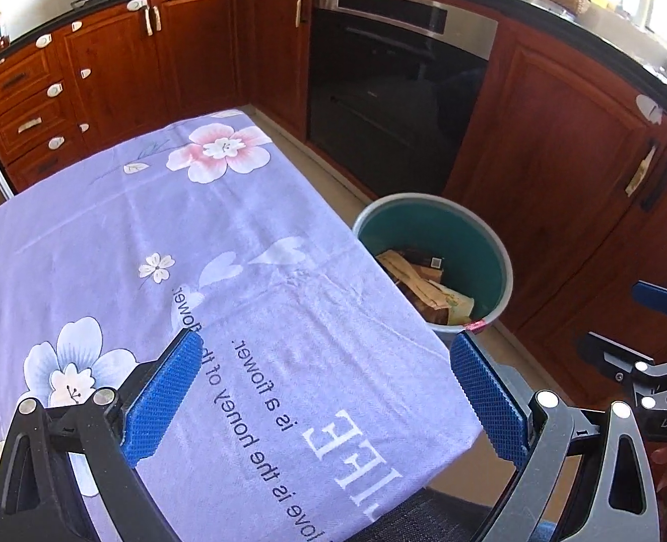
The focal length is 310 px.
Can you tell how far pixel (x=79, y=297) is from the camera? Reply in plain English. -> About 240 millimetres from the camera.
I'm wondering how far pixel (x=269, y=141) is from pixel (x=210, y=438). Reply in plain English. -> Around 389 millimetres.
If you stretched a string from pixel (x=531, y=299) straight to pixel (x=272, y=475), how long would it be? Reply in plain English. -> Close to 667 millimetres.
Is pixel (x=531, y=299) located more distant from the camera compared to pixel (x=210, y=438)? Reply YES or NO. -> YES
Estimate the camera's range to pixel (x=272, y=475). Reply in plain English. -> Roughly 183 millimetres from the viewpoint.
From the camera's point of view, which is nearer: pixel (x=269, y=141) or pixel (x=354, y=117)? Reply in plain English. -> Pixel (x=269, y=141) is closer to the camera.
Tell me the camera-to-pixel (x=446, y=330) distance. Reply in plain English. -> I'd estimate 317 millimetres.
